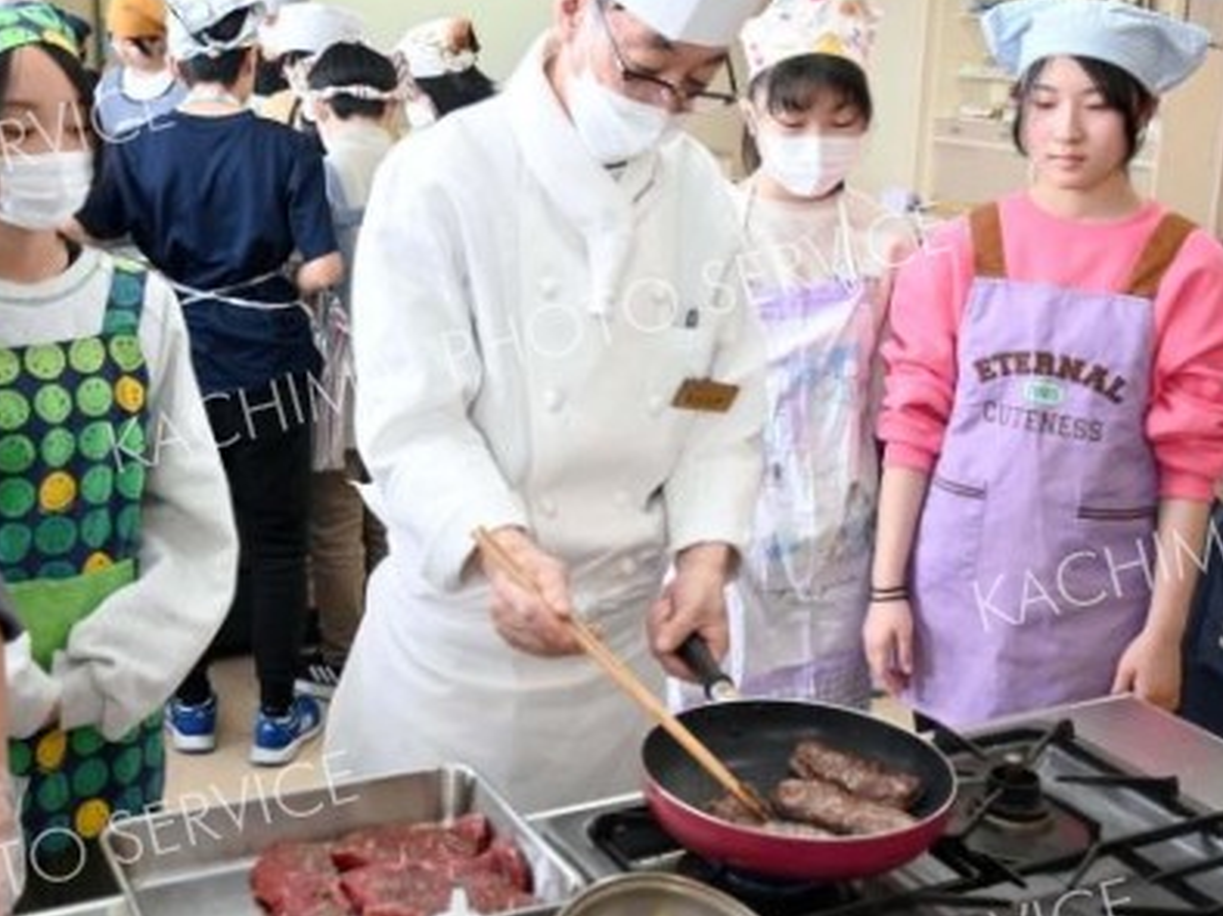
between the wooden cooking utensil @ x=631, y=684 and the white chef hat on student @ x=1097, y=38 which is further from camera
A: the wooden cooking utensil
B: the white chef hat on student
B: the white chef hat on student
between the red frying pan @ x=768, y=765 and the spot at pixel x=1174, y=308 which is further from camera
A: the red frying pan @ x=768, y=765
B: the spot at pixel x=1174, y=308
B: the spot at pixel x=1174, y=308
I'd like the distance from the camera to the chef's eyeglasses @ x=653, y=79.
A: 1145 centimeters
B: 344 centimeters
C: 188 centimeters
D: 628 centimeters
C: 188 centimeters
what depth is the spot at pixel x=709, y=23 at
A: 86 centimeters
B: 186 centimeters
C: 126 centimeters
B: 186 centimeters
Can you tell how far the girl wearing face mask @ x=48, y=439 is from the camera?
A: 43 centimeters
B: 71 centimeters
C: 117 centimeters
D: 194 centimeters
D: 194 centimeters
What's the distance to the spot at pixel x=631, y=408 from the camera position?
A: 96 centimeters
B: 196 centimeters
B: 196 centimeters
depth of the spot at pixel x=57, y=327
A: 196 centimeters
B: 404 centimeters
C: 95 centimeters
A: 196 centimeters
